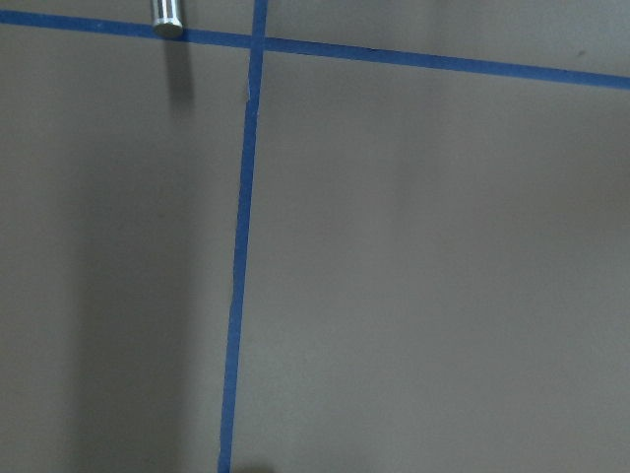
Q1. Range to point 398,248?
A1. I'd estimate 36.5 cm.

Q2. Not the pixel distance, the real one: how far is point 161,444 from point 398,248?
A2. Around 24.4 cm, point to point.

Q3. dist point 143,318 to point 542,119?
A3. Roughly 35.6 cm in a straight line.

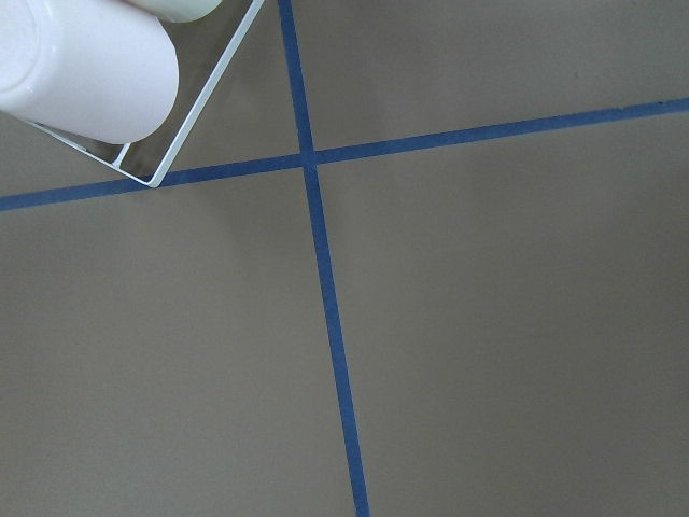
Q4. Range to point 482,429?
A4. I'd estimate 36.4 cm.

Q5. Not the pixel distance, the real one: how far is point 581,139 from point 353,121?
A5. Around 16.9 cm, point to point.

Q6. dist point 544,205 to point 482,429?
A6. Roughly 17.0 cm in a straight line.

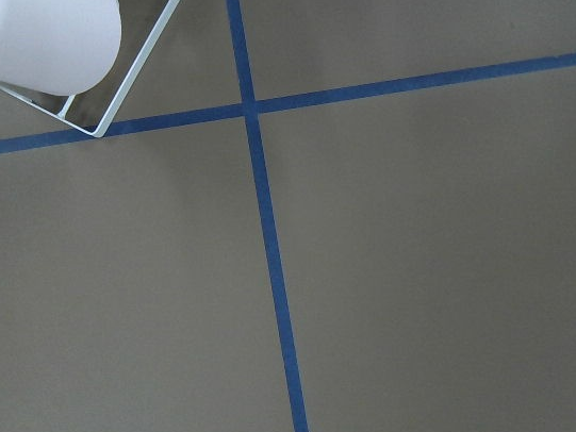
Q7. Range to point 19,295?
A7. I'd estimate 36.0 cm.

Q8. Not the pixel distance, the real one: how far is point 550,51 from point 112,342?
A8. Around 39.1 cm, point to point.

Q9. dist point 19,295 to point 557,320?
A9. Roughly 39.6 cm in a straight line.

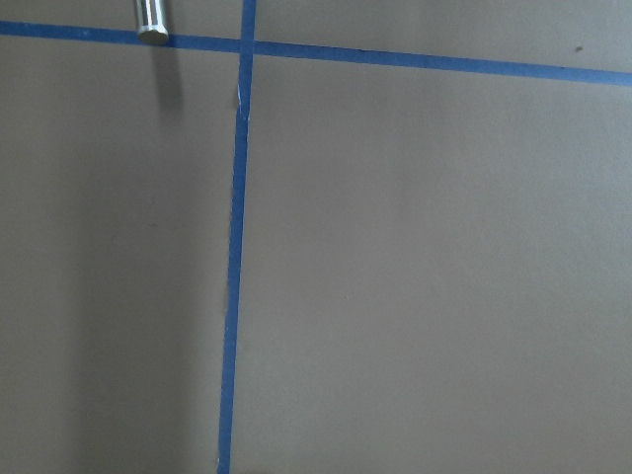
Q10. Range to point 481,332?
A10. I'd estimate 36.8 cm.

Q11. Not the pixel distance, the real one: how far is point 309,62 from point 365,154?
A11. Around 8.2 cm, point to point.

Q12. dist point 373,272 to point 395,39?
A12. Roughly 18.1 cm in a straight line.

